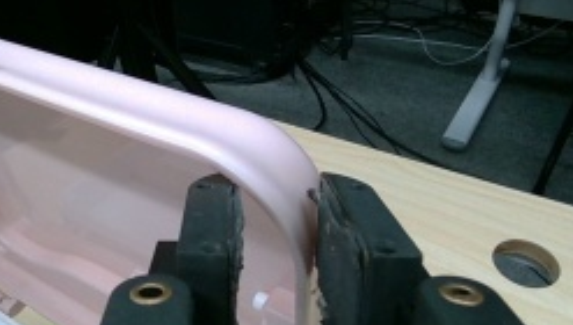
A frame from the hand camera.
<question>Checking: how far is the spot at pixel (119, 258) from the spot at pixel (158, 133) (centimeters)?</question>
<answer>14.7 cm</answer>
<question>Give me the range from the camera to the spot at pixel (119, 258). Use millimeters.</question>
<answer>224 mm</answer>
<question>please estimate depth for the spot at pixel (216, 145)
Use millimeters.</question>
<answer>95 mm</answer>
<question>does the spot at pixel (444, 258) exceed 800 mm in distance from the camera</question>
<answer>no</answer>
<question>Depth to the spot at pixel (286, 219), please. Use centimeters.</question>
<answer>10.0 cm</answer>
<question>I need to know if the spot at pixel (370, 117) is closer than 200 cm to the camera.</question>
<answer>yes</answer>
